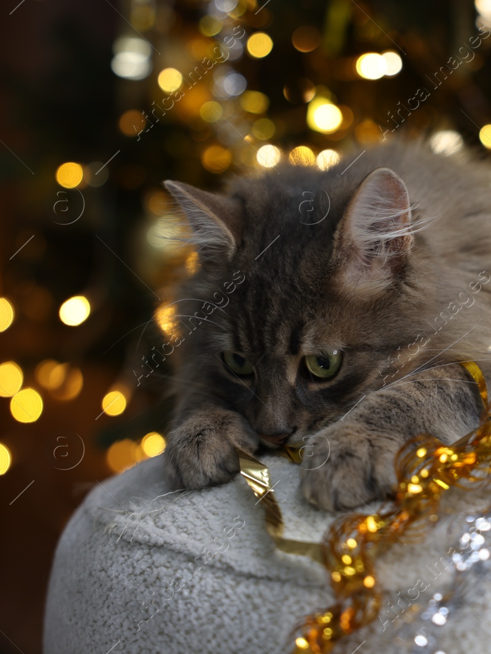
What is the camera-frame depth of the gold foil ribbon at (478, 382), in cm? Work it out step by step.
Opposite edges: (461, 361), (487, 407)
Physical span parallel to the image plane ≈ 2.5 cm
Span in the image = √((487 − 461)² + (407 − 361)²) = 53 px
Focal length ≈ 1250 px
Depth = focal length × physical span / span in the image = 1250 × 2.5 / 53 = 59.0 cm
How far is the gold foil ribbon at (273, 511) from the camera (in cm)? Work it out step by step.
Opposite edges: (238, 449), (317, 561)
Physical span parallel to the image plane ≈ 5.8 cm
Span in the image = √((317 − 238)² + (561 − 449)²) = 137 px
Depth = focal length × physical span / span in the image = 1250 × 5.8 / 137 = 52.9 cm
